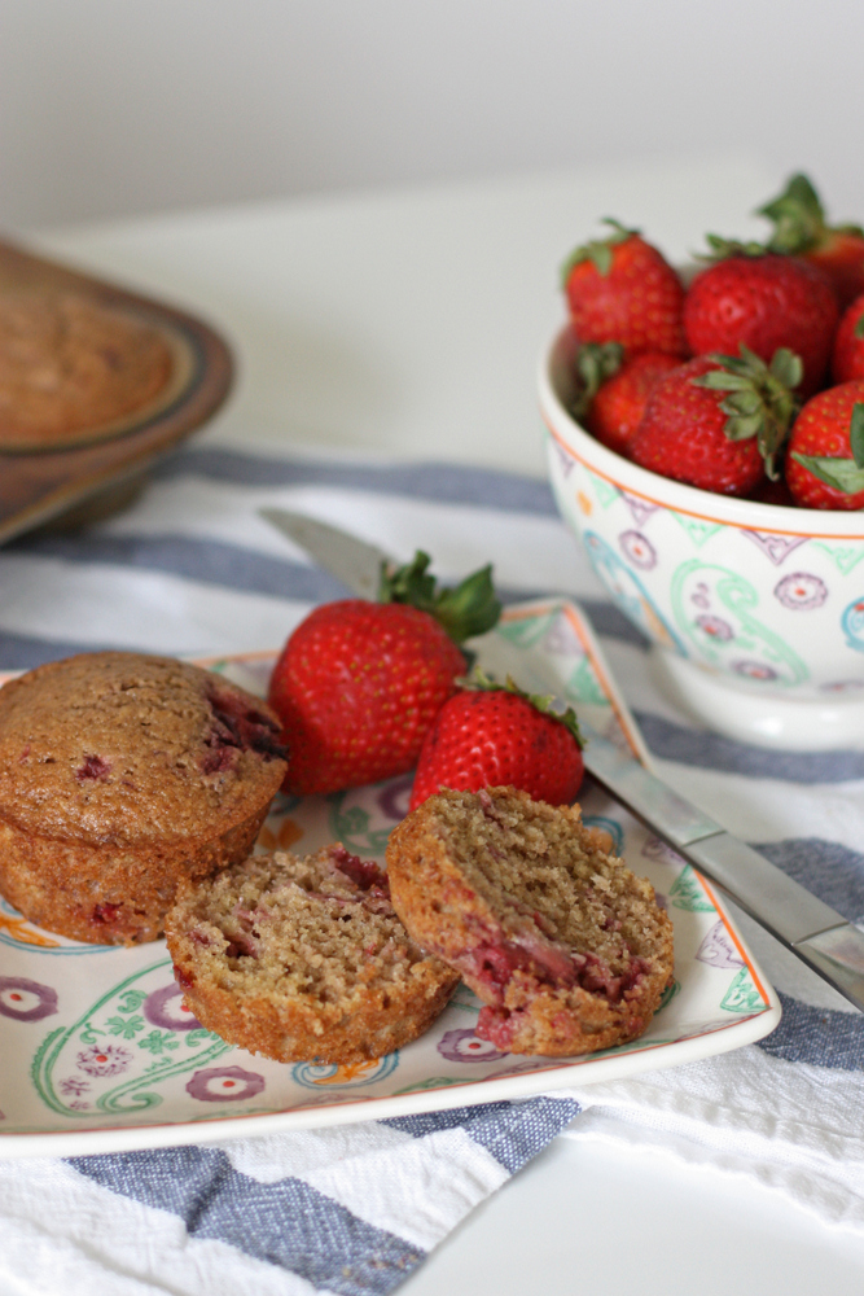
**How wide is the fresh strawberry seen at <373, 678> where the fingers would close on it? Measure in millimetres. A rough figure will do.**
approximately 38 millimetres

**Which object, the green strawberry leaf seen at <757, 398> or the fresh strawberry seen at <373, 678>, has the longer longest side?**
the fresh strawberry

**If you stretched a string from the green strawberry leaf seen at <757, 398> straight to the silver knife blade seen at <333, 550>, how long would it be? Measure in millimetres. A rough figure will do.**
approximately 135 millimetres

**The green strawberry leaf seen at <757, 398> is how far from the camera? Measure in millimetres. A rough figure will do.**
approximately 401 millimetres

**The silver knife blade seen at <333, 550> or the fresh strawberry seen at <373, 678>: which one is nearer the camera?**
the fresh strawberry

